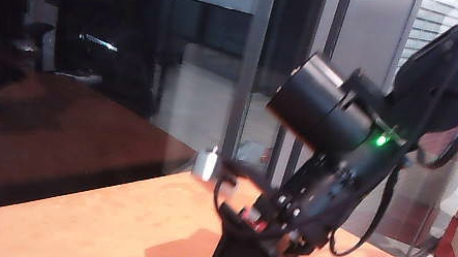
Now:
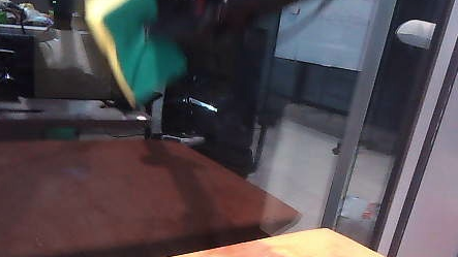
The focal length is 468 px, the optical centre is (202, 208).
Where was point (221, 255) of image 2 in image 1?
[116, 193]
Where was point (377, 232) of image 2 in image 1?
[269, 173]
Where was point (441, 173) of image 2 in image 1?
hidden
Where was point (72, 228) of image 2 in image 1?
out of view
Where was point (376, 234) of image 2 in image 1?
[269, 176]
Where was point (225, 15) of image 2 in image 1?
out of view
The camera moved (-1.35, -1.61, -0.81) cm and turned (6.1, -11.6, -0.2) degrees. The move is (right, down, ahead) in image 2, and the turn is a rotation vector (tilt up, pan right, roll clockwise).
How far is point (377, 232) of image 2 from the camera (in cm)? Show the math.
Same point in image 1: (269, 173)
Lens distortion: small
Corrected for the turn = (269, 173) rotated by (-6.1, 11.6, 0.2) degrees = (370, 223)
Disparity in y = 223 − 232 = -9 px, too small to triangulate
Depth ≈ 83.5 cm
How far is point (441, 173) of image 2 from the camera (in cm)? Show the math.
Same point in image 1: hidden, so can't triangulate
Depth ≈ 91.1 cm
